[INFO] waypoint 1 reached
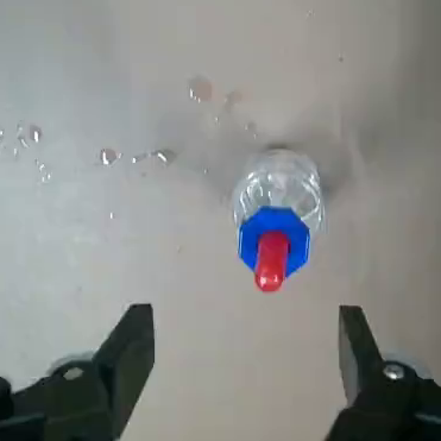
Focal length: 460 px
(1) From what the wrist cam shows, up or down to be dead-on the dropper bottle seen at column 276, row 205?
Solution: Up
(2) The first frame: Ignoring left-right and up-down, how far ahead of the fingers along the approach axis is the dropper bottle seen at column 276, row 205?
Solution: 3.6 inches
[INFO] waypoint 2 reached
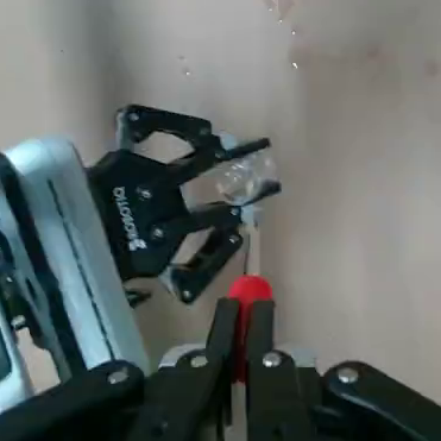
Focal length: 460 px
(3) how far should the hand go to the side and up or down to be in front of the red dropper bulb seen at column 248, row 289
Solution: 0.0 inches to the right and 0.5 inches up
